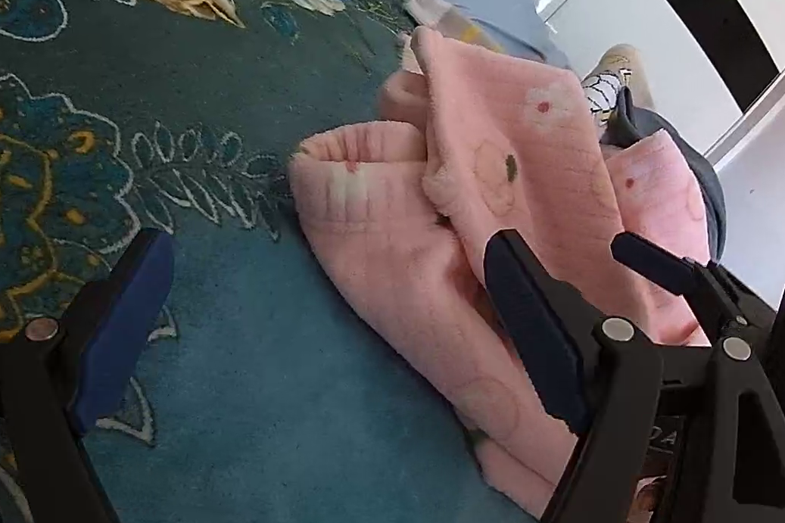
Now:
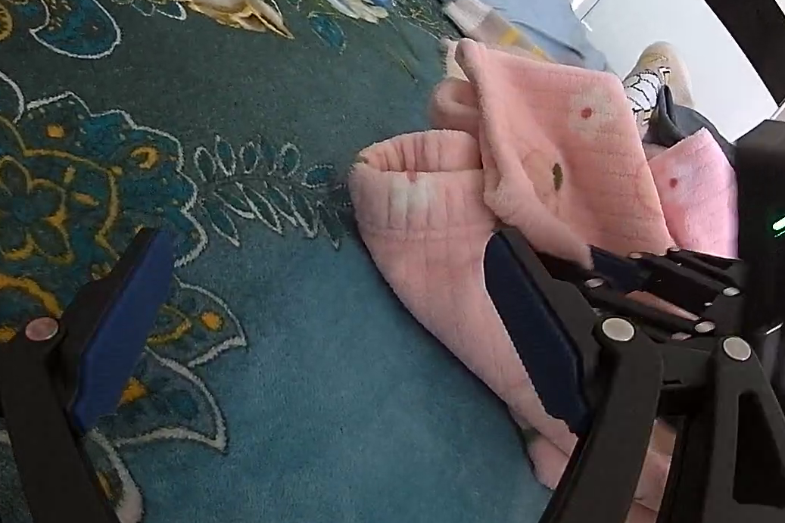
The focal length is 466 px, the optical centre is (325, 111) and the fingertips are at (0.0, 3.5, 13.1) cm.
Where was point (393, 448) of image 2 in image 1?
[329, 446]
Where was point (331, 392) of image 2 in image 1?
[265, 386]
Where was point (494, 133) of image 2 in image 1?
[441, 122]
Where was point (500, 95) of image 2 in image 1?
[451, 84]
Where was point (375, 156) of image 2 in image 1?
[316, 146]
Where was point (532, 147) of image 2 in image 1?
[484, 138]
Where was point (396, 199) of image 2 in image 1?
[335, 189]
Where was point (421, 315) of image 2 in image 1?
[361, 310]
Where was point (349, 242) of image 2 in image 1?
[288, 234]
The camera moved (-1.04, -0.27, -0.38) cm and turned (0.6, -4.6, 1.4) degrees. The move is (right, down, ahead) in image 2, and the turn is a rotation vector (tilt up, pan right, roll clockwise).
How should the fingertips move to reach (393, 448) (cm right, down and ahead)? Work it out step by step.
In image 1: (329, 446)
Lens distortion: too large to triangulate
Estimated depth ≈ 14.8 cm
Right of the camera ≈ 2.7 cm
Down from the camera ≈ 13.3 cm
Offset = (right, down, depth) − fingertips = (2.7, 13.3, 14.8) − (0.0, 3.5, 13.1) = (2.7, 9.8, 1.7) cm
Would the fingertips close on that exact spot? no
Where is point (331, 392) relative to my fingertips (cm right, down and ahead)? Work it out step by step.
In image 1: (265, 386)
Lens distortion: too large to triangulate
Estimated depth ≈ 15.6 cm
Right of the camera ≈ 0.3 cm
Down from the camera ≈ 10.8 cm
Offset = (right, down, depth) − fingertips = (0.3, 10.8, 15.6) − (0.0, 3.5, 13.1) = (0.3, 7.3, 2.5) cm
Would the fingertips close on that exact spot? no
